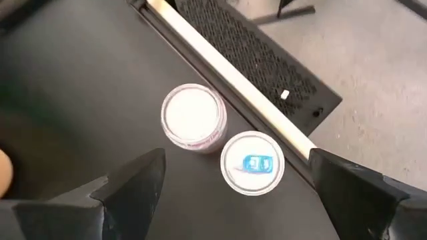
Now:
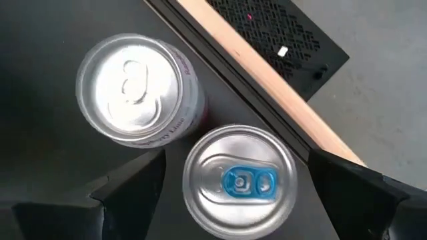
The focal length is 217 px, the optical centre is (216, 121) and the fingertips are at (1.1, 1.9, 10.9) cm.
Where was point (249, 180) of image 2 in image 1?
[258, 162]
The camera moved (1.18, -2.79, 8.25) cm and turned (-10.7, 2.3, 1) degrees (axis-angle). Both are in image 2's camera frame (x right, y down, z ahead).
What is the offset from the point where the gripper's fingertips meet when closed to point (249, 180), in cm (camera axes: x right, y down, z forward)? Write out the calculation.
Same point in image 1: (258, 162)
Lens distortion: small
Without the rotation = (258, 162) rotated by (10.7, -2.3, -1) degrees = (249, 120)
Disparity in y = 120 − 180 = -60 px
Pixels from centre = 120 − 121 = -1 px
Depth = (focal length × move down − pixels from centre × move ahead) / disparity = (217 × (-2.79) − (-1) × 8.25) / (-60) = (-605.43 − (-8.25)) / (-60) = -597.18 / (-60) = 10.0 cm
Right of the camera = (x − centre x) × depth / focal length = (249 − 216) × 10.0 / 217 = 1.5 cm
Down from the camera = (y − centre y) × depth / focal length = (180 − 121) × 10.0 / 217 = 2.7 cm
Offset = (right, down, depth) − fingertips = (1.5, 2.7, 10.0) − (1.1, 1.9, 10.9) = (0.4, 0.8, -0.9) cm
Is that point where the fingertips would close? yes
